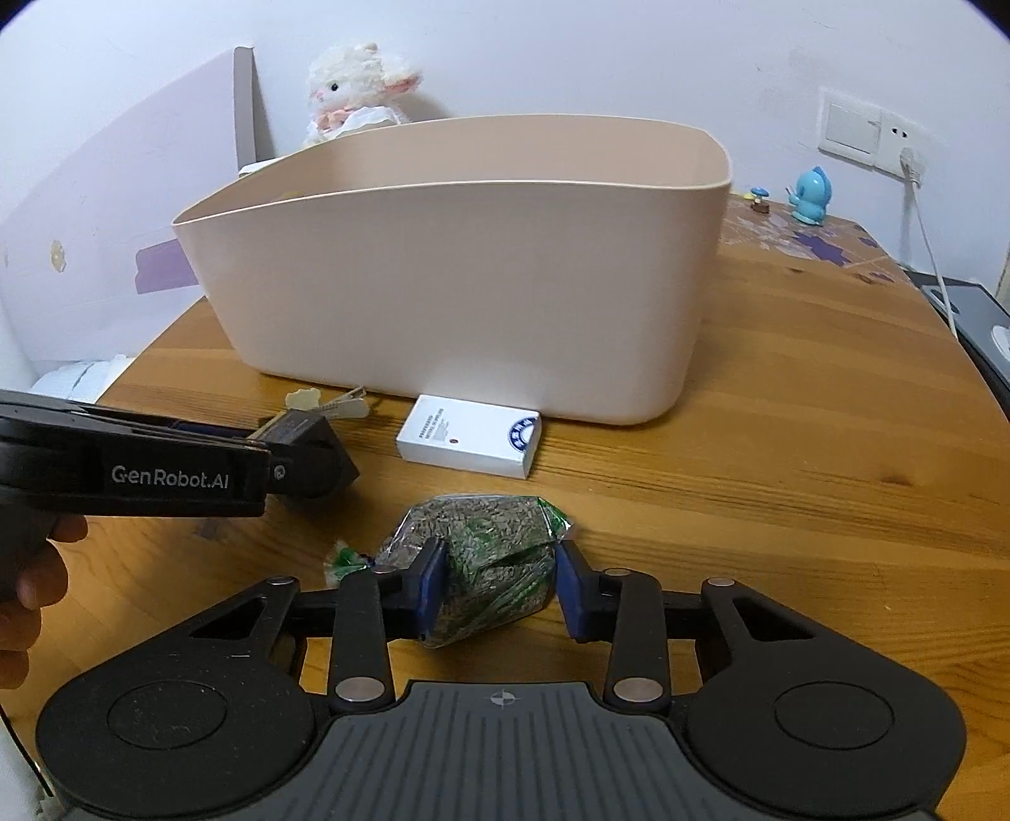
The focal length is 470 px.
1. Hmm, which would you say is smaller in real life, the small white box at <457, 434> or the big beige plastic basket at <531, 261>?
small white box
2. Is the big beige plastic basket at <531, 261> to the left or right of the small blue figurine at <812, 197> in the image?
left
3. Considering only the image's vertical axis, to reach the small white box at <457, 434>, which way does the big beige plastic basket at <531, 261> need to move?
down
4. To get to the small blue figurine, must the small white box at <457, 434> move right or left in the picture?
right
